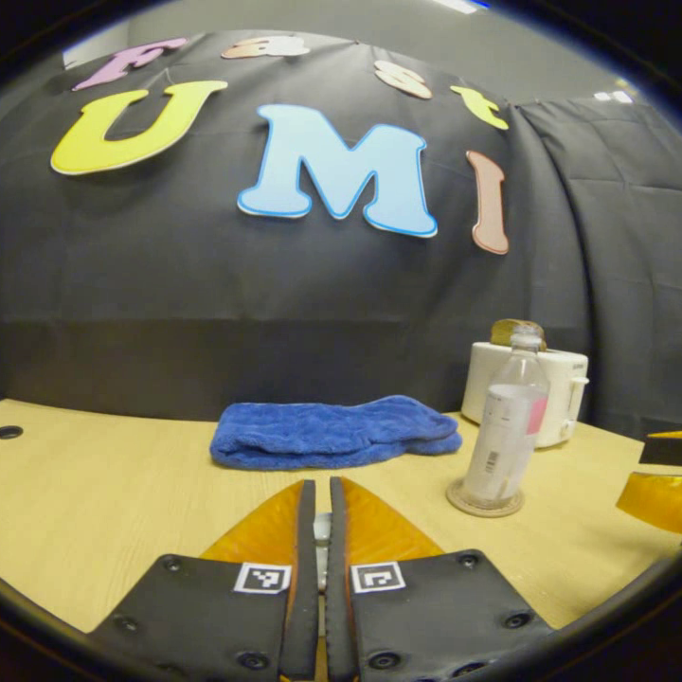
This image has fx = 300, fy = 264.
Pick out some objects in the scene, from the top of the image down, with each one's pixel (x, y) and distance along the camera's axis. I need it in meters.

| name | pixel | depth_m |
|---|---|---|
| blue letter M | [297, 135] | 0.437 |
| brown letter I | [488, 232] | 0.552 |
| white toaster | [565, 372] | 0.333 |
| clear plastic bottle | [515, 402] | 0.222 |
| blue towel | [248, 435] | 0.343 |

